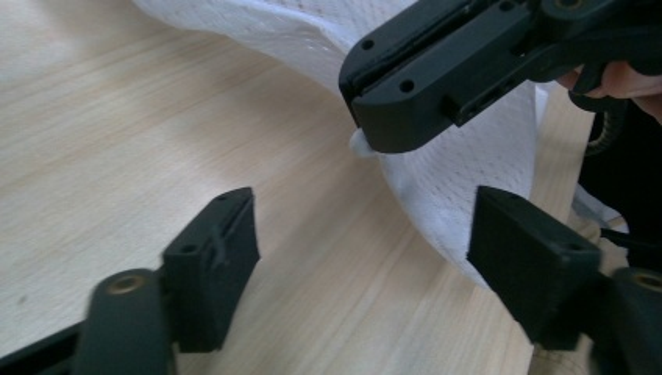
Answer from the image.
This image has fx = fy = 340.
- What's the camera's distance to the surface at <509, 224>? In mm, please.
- 78 mm.
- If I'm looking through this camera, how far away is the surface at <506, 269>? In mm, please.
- 80 mm.
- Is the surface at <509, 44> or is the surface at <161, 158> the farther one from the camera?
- The surface at <161, 158>.
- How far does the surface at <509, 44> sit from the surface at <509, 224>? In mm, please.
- 40 mm.
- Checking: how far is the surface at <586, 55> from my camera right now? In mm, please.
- 76 mm.
